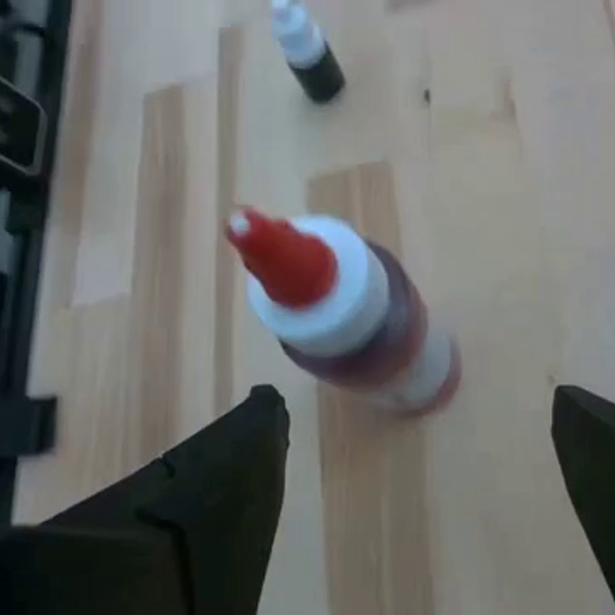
how much do we shift the wrist sideways to center the fingers on the red-capped food coloring bottle at pixel (330, 291)
Use cm.

1.8 centimeters to the left

Determine the axial distance between the fingertips and the red-capped food coloring bottle at pixel (330, 291). Use cm.

about 1.2 centimeters

Tell the distance of the fingers tips to the white cap at pixel (296, 33). Use cm.

about 16.6 centimeters

